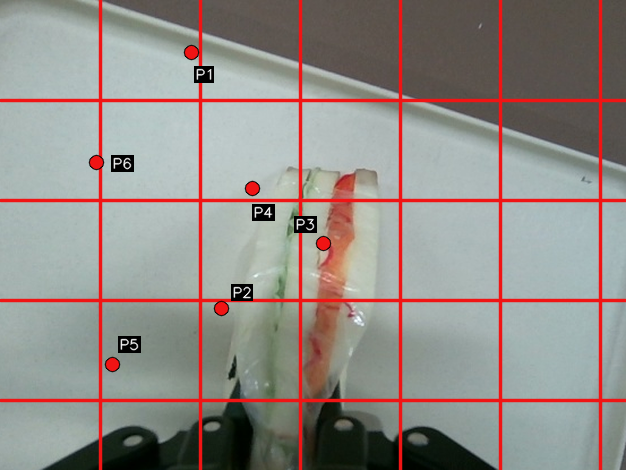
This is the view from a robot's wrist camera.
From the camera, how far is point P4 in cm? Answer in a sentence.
That's 22.0 cm.
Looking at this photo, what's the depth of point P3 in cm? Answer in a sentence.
It's about 13.8 cm away.
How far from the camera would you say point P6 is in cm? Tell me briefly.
Around 20.9 cm.
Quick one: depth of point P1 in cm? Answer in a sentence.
That's 21.7 cm.
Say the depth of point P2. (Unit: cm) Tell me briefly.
About 21.7 cm from the camera.
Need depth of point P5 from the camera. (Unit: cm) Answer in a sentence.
Point P5 sits about 20.9 cm away.
